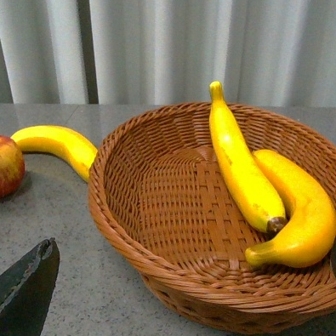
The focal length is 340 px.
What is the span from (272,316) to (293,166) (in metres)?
0.19

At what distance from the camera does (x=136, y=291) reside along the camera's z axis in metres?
0.28

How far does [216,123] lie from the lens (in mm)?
391

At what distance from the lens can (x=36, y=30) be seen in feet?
2.08

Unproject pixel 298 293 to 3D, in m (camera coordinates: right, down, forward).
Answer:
(0.079, 0.076, 0.205)

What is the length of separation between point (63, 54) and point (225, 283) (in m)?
0.57

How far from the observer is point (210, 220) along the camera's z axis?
0.34 m

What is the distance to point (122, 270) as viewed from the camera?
0.961 feet

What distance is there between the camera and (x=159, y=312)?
25.9 centimetres

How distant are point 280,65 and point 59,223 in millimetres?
525

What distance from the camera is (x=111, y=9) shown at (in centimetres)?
59.8

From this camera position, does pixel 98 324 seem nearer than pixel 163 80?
Yes

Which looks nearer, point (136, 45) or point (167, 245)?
point (167, 245)

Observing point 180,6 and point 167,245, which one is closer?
point 167,245

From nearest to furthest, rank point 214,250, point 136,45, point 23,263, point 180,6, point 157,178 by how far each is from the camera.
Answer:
1. point 23,263
2. point 214,250
3. point 157,178
4. point 180,6
5. point 136,45

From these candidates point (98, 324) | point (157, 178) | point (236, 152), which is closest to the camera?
point (98, 324)

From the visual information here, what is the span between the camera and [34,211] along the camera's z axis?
0.36 metres

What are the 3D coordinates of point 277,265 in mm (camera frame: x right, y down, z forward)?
(90, 80, 281)

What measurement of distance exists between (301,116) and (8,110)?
21.56 inches

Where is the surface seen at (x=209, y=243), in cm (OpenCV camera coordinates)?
(3.7, 6.8, 30.7)

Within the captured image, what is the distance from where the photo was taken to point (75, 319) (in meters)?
0.25

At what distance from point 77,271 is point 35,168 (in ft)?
0.65

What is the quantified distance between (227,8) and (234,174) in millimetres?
378
